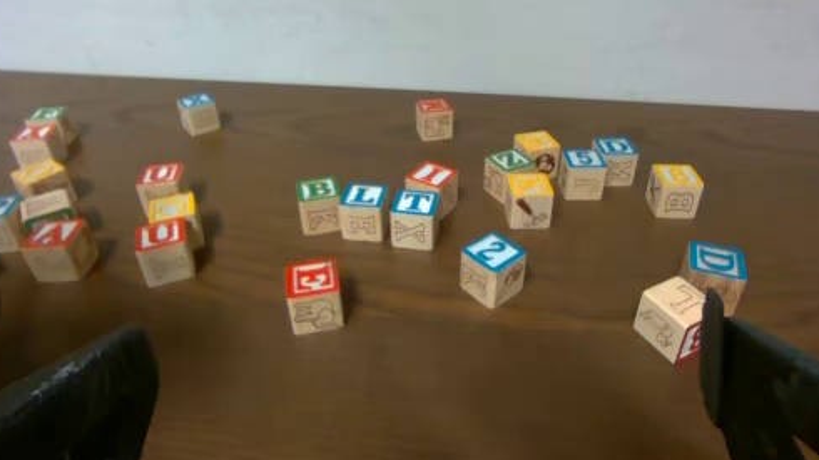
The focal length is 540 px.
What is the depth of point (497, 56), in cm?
59.7
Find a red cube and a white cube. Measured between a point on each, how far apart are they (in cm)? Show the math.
Red cube: at (313, 295), depth ≈ 30.4 cm
White cube: at (672, 318), depth ≈ 28.7 cm
Gap across the image ≈ 19.4 cm
Depth gap = 30.4 − 28.7 = 1.7 cm
Total distance = √(gap across the image² + depth gap²) = √(19.4² + 1.7²) = 19.5 cm
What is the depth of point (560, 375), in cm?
29.1
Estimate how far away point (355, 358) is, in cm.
30.2
